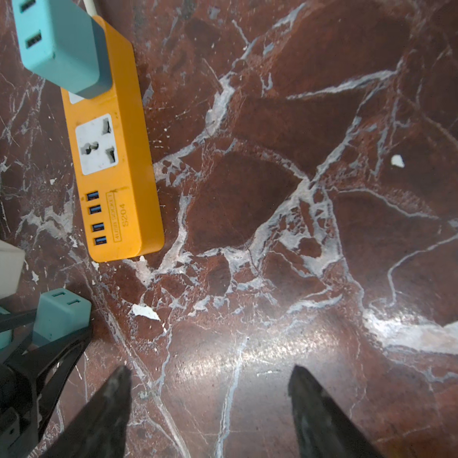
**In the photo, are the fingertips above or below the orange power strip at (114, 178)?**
below

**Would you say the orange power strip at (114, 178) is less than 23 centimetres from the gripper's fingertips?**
yes

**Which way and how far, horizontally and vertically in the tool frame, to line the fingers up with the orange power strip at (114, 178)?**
left: 6.3 centimetres, up: 3.6 centimetres

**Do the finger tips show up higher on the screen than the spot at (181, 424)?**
yes

